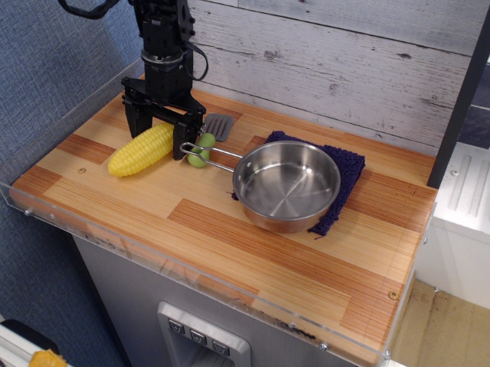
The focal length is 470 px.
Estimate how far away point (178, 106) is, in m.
0.460
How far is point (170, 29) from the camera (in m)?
0.415
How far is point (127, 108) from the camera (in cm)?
49.3
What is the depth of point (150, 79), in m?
0.456
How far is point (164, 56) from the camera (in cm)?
43.3
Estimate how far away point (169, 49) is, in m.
0.427
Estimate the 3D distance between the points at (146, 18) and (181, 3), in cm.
3.8
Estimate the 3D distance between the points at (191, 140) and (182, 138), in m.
0.029
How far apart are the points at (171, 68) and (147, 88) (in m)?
0.037
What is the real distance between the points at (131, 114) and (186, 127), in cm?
7.2
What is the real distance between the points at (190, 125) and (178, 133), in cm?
1.7
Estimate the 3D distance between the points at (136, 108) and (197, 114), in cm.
7.9
